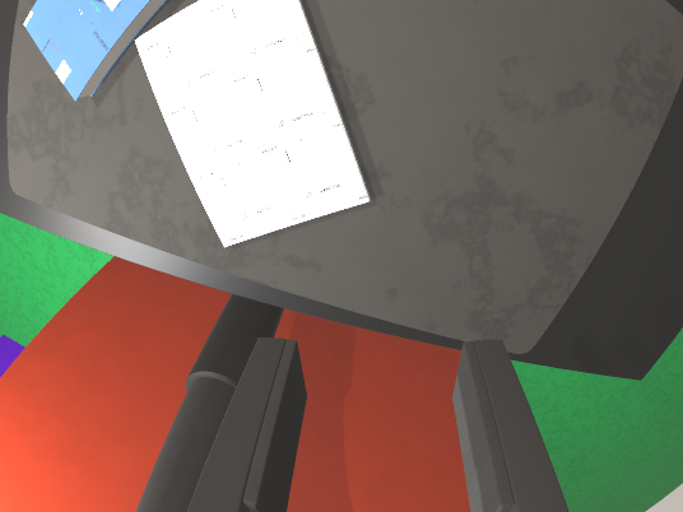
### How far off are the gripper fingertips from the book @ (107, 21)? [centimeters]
Around 33.6 cm

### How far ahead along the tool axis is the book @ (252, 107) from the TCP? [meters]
Around 0.230 m

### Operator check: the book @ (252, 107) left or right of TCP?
Left

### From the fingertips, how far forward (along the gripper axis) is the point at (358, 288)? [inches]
Around 9.5 in

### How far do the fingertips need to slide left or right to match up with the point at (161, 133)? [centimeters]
Left: 19.5 cm

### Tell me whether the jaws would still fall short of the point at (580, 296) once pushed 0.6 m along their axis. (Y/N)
N

